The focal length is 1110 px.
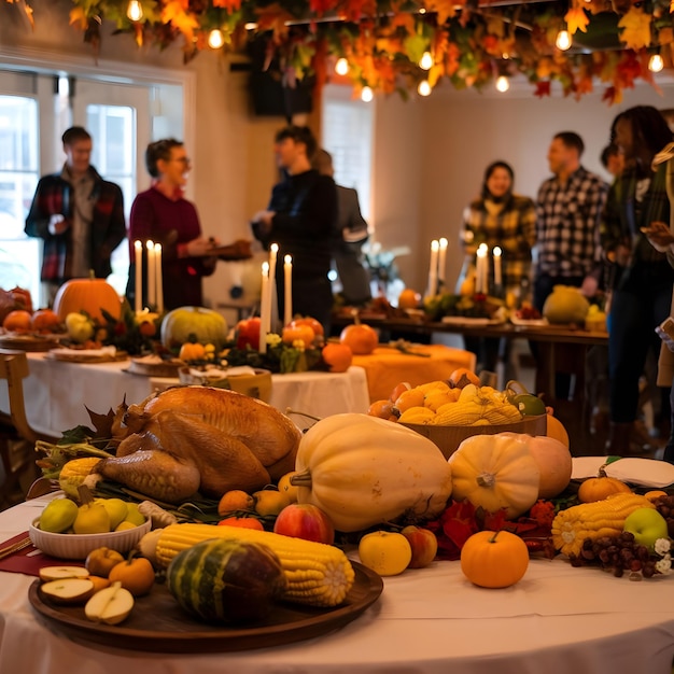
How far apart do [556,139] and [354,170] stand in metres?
3.36

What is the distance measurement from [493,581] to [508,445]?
0.28m

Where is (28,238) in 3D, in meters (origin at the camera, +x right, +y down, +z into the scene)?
(-1.81, -0.58, 6.48)

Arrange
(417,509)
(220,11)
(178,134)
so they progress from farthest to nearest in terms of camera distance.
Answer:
(178,134), (220,11), (417,509)

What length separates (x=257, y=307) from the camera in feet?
21.1

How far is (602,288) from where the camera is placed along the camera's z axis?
6934 millimetres

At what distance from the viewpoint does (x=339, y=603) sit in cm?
139

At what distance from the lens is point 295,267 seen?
522 cm

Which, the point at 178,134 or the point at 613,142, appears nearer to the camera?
the point at 613,142

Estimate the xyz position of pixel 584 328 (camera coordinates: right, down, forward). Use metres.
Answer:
(1.18, -0.04, 5.28)

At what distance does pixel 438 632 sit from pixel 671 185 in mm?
2722

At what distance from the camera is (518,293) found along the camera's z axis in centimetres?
708

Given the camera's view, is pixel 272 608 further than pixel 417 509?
No

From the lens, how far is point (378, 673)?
1.27 m

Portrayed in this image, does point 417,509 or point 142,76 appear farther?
point 142,76

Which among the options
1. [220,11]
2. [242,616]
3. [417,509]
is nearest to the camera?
[242,616]

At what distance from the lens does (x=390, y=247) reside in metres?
10.2

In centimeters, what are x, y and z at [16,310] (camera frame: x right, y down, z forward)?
(-127, -10, 438)

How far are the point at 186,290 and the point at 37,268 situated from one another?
1594 mm

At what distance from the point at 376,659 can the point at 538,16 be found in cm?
532

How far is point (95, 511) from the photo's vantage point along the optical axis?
155 centimetres

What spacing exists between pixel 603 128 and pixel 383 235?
216 centimetres

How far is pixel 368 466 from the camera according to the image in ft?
5.35
